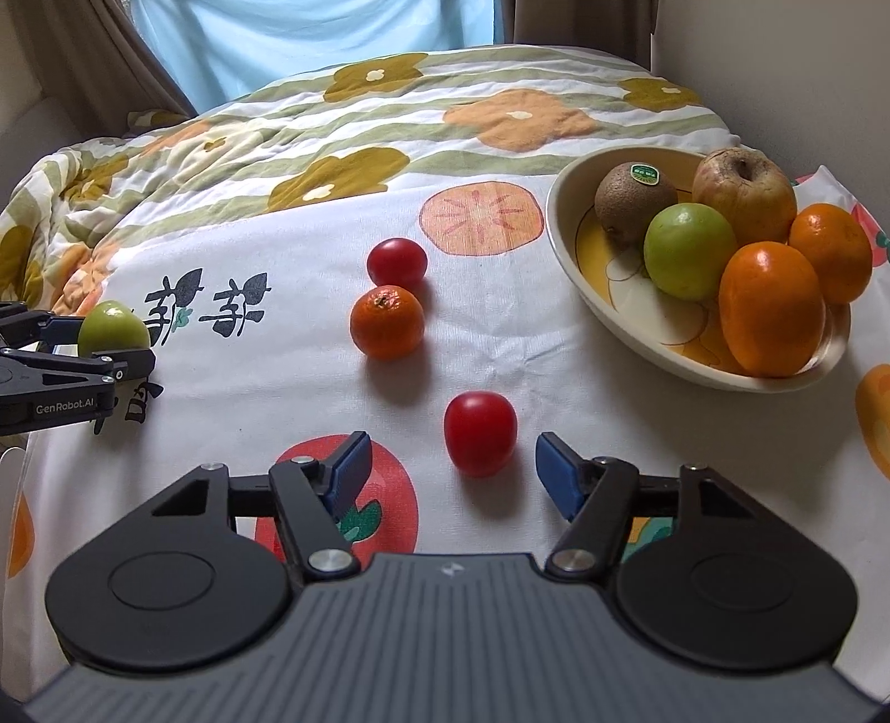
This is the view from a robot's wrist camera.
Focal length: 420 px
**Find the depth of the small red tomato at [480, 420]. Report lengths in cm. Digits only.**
15.9

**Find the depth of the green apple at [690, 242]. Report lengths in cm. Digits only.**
17.3

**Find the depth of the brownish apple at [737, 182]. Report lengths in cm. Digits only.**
18.0

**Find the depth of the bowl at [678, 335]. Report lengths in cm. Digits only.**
19.3

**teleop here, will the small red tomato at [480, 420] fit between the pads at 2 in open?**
Yes.

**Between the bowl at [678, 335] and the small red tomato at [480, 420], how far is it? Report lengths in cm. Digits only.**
11.7

